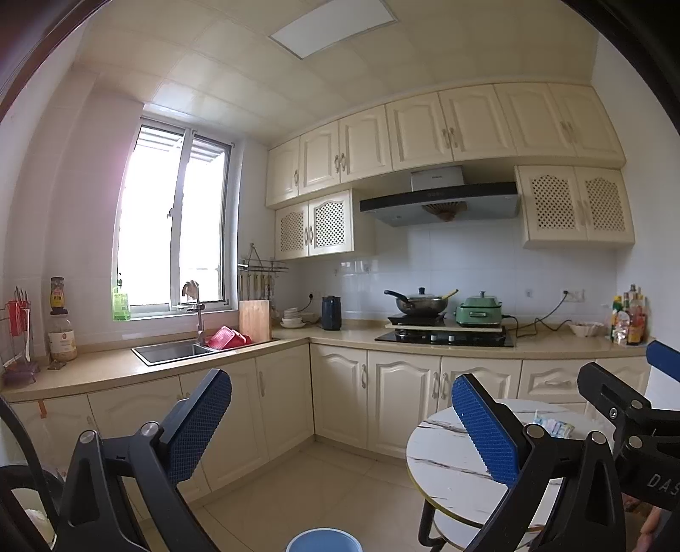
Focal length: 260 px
Could you estimate how far the spot at pixel (x=350, y=96) is from the camera?
Answer: The distance between the lens and the spot at pixel (x=350, y=96) is 1.36 metres.
How far does the spot at pixel (x=189, y=185) lie from the point of view of this shot?
Answer: Measured from the camera, the spot at pixel (x=189, y=185) is 1.59 metres away.
From this vantage point, how far off is the spot at pixel (x=495, y=394)?
Answer: From the viewpoint of this photo, the spot at pixel (x=495, y=394) is 1.02 metres away.
